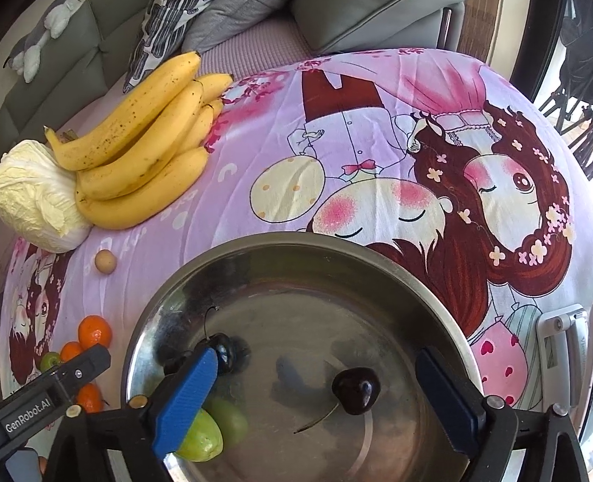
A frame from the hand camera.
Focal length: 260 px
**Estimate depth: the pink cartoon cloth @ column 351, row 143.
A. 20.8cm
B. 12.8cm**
A

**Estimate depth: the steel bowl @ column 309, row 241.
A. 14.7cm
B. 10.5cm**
A

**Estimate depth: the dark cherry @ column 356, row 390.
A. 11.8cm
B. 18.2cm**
A

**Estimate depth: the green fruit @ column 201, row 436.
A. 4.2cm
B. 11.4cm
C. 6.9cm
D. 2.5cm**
B

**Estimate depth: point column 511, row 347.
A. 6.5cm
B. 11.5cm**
B

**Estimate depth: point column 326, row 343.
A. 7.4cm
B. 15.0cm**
B

